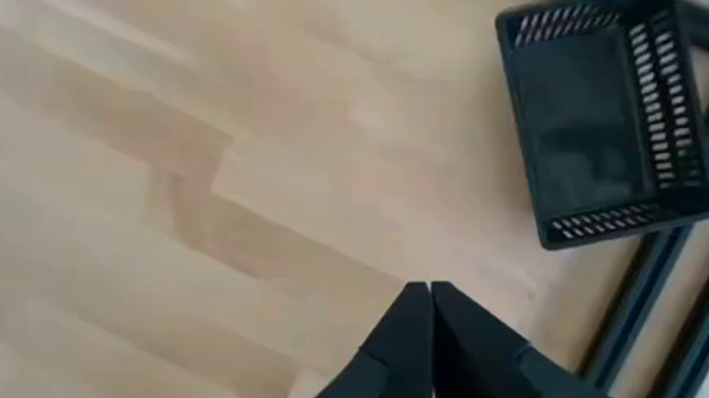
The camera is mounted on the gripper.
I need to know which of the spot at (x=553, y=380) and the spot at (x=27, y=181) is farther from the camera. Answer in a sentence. Comparing the spot at (x=553, y=380) with the spot at (x=27, y=181), the object at greater depth is the spot at (x=27, y=181).
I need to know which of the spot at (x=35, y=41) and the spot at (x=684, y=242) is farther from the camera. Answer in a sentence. Comparing the spot at (x=35, y=41) with the spot at (x=684, y=242), the object at greater depth is the spot at (x=35, y=41).
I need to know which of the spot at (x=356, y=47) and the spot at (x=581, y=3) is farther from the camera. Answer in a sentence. Comparing the spot at (x=356, y=47) with the spot at (x=581, y=3), the object at greater depth is the spot at (x=356, y=47).
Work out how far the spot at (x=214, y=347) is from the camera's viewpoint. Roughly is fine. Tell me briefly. Measured from the camera, the spot at (x=214, y=347) is 40cm away.
